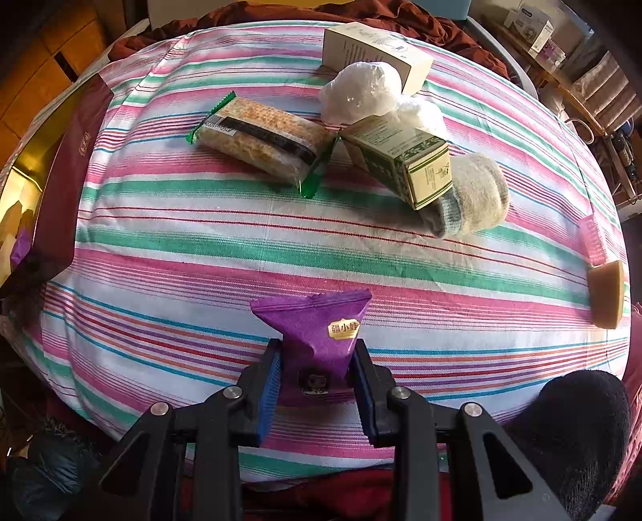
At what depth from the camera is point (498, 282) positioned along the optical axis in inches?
5.92

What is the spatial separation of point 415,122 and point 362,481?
244 millimetres

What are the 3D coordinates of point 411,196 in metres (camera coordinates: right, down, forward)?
(0.049, -0.042, 0.113)

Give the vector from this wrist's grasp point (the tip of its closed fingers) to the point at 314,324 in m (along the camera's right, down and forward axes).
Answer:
(-0.002, -0.017, -0.024)

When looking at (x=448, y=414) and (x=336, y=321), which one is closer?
(x=448, y=414)

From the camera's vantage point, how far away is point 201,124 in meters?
0.145

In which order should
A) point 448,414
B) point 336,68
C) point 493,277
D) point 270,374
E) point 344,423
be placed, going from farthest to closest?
point 336,68 → point 493,277 → point 344,423 → point 270,374 → point 448,414

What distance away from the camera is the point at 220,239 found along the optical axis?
5.80 inches

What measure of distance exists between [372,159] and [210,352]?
0.148 m

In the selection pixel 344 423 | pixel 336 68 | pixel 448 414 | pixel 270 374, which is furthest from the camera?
pixel 336 68

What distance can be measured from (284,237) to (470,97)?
29.1 cm

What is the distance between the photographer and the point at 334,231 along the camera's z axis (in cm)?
15.2

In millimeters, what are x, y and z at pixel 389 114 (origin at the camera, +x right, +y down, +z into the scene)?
(50, -113, 135)

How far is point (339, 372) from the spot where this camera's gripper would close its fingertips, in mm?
28

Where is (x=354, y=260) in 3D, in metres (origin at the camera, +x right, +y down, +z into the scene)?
(0.024, -0.012, 0.149)

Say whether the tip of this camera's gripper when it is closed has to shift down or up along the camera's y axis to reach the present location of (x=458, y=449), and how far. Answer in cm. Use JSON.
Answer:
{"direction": "down", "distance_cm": 1.9}

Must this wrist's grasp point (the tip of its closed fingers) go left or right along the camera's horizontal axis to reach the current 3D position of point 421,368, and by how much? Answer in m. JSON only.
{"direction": "right", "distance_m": 0.065}

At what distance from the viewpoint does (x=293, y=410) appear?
0.129m

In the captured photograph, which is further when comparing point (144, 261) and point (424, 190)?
point (144, 261)

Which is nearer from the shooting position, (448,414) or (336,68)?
(448,414)

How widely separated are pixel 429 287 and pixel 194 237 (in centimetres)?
15.6

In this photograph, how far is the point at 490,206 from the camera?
0.395ft

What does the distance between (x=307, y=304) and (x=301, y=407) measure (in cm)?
6.6

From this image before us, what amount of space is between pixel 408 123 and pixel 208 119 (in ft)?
0.483

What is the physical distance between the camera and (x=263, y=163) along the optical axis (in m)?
0.146

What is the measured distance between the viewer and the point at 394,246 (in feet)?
0.499

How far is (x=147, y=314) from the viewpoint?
0.135 m
